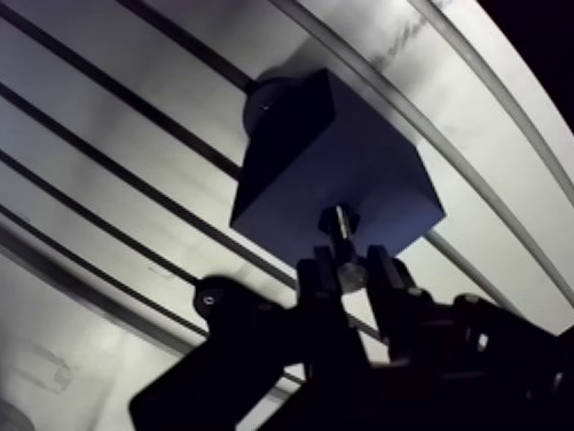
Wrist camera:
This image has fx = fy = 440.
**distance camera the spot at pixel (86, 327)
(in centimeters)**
35.5 cm

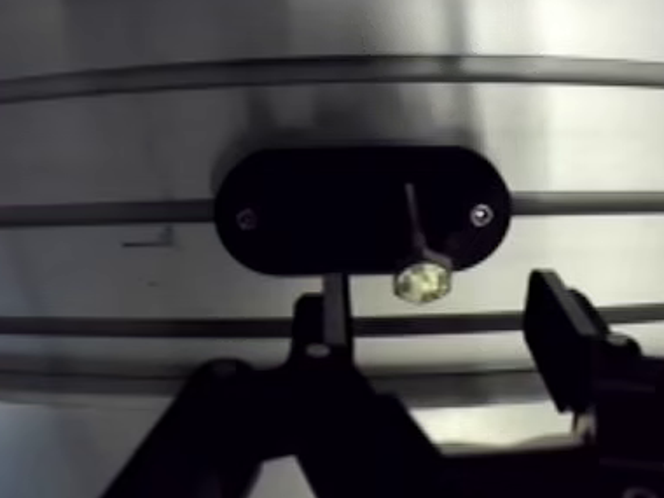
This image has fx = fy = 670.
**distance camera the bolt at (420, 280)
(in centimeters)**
19.7 cm

